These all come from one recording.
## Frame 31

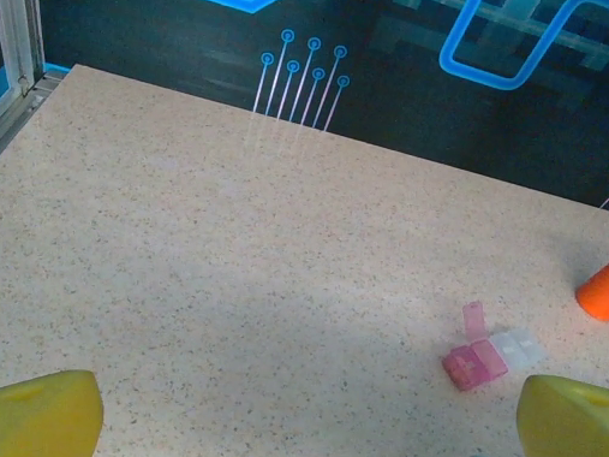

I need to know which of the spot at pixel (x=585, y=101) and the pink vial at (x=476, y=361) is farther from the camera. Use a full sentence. Comparing the pink vial at (x=476, y=361) and the spot at pixel (x=585, y=101), the more distant object is the spot at pixel (x=585, y=101).
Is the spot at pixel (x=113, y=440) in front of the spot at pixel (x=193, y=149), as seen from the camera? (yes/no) yes
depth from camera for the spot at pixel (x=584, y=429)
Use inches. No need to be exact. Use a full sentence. The picture puts the spot at pixel (x=584, y=429) at a depth of 3 in.
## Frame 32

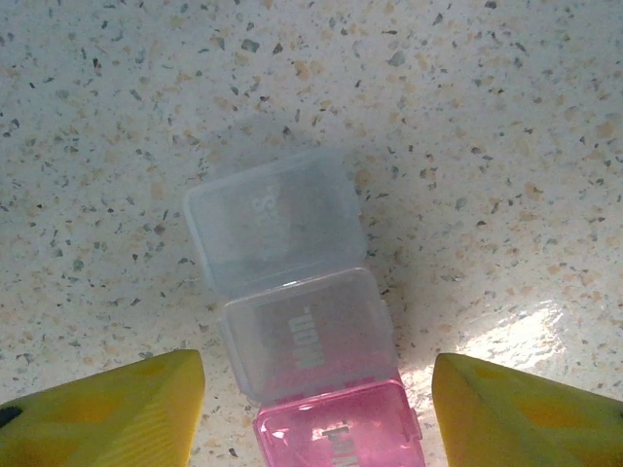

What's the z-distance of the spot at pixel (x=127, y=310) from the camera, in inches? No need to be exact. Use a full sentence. The range from the camera to the spot at pixel (x=127, y=310) is 5 in.
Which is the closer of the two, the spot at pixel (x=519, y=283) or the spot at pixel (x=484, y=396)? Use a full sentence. Of the spot at pixel (x=519, y=283) and the spot at pixel (x=484, y=396), the lower depth value goes to the spot at pixel (x=484, y=396).
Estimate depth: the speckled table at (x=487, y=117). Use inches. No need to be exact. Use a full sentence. Relative to the camera, the speckled table at (x=487, y=117) sits at a depth of 4 in.
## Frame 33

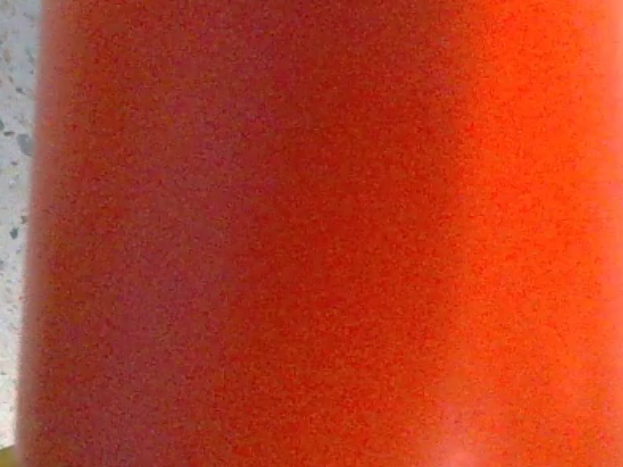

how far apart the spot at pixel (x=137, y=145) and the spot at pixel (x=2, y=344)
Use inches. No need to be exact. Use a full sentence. Taking depth into account, the spot at pixel (x=137, y=145) and the spot at pixel (x=2, y=344) are 5 in apart.
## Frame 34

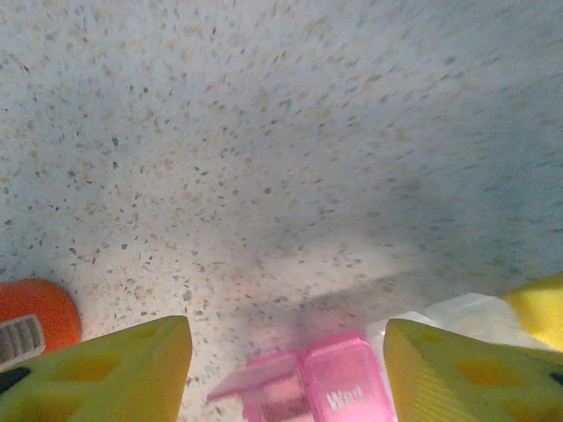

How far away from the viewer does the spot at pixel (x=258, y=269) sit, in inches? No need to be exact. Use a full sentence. In camera coordinates, the spot at pixel (x=258, y=269) has a depth of 6 in.
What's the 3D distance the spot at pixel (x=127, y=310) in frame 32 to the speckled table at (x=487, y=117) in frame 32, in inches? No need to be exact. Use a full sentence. In the real scene, the spot at pixel (x=127, y=310) in frame 32 and the speckled table at (x=487, y=117) in frame 32 are separated by 5 in, point to point.
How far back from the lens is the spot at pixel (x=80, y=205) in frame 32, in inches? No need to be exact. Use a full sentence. The spot at pixel (x=80, y=205) in frame 32 has a depth from the camera of 4 in.
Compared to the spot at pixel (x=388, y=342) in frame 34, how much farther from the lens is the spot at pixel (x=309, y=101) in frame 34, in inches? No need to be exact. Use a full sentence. The spot at pixel (x=309, y=101) in frame 34 is farther from the camera than the spot at pixel (x=388, y=342) in frame 34 by 3 in.
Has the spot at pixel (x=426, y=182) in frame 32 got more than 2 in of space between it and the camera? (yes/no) yes
